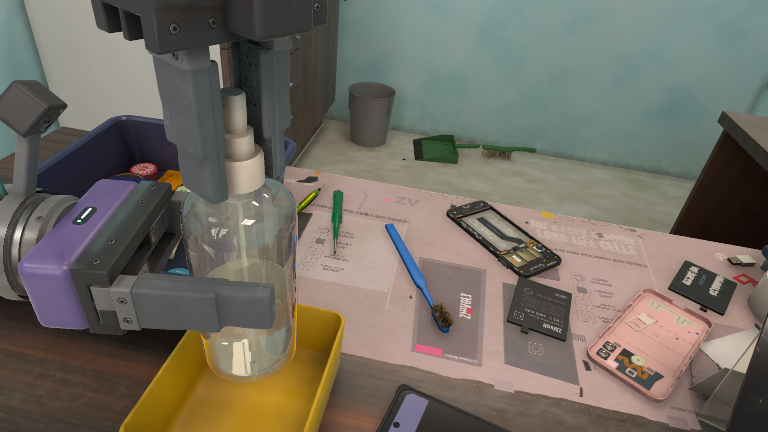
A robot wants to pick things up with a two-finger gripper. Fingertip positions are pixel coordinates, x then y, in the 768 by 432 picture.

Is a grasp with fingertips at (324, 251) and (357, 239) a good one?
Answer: No

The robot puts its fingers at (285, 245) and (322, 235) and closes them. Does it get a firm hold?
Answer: No

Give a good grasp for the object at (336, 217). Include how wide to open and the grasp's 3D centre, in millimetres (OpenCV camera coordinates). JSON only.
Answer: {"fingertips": [[323, 219], [349, 221]], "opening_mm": 34, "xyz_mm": [-62, 6, 641]}

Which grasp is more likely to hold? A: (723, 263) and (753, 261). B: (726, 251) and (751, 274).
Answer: B

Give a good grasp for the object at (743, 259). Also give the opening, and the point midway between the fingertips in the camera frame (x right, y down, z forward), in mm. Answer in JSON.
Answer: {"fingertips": [[730, 254], [750, 271]], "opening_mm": 37, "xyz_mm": [473, 62, 653]}

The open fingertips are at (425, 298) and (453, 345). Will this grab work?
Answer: Yes

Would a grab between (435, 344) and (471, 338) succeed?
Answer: No

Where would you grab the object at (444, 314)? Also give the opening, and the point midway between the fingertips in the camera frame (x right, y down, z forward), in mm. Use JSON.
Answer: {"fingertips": [[424, 323], [458, 317]], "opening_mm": 39, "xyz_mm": [60, 108, 510]}

